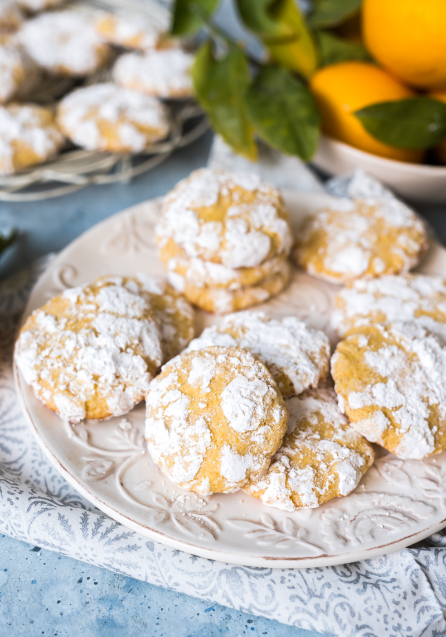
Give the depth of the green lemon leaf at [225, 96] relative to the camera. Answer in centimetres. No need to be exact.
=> ~46 cm
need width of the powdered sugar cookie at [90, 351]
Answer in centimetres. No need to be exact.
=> ~6 cm
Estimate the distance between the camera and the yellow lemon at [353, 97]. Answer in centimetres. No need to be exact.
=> ~44 cm
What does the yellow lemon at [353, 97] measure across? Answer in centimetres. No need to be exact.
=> ~5 cm
